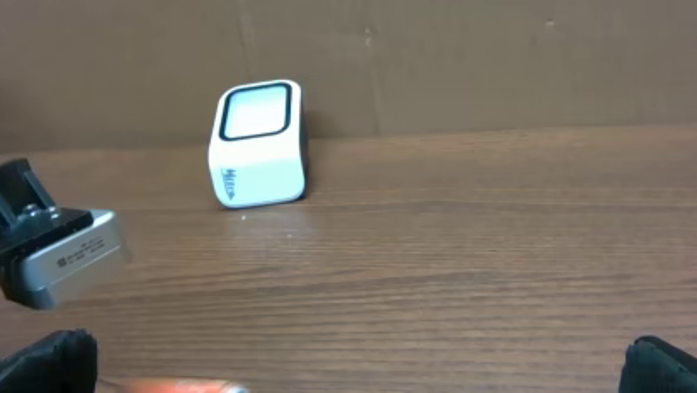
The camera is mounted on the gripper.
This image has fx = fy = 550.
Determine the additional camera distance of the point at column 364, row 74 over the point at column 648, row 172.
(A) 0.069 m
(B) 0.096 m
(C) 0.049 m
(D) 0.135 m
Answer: (D)
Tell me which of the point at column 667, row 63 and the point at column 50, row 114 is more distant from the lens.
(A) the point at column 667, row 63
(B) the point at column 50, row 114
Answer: (B)
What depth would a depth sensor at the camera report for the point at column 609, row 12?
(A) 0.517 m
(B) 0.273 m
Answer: (A)
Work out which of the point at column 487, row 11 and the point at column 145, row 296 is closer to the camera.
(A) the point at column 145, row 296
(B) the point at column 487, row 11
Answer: (A)
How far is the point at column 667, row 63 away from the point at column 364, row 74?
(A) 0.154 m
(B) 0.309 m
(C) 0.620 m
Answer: (B)
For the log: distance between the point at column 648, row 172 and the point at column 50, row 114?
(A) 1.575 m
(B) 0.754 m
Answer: (B)
